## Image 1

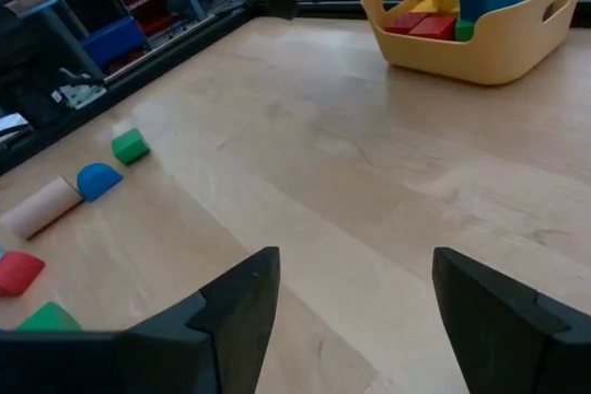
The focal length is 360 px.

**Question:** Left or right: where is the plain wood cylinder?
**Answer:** left

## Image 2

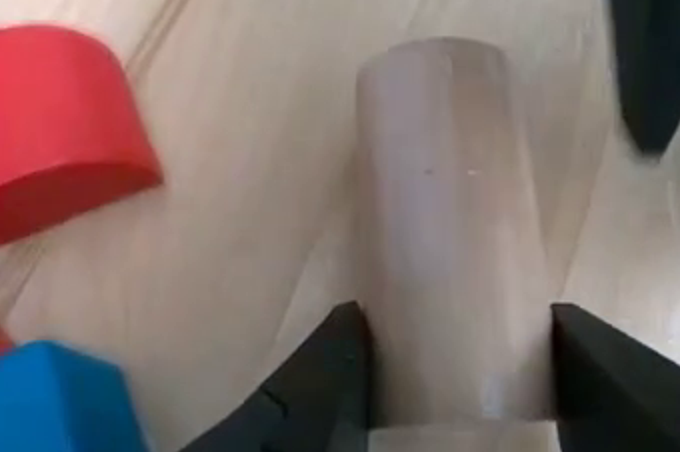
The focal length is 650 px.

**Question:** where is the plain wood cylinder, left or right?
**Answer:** right

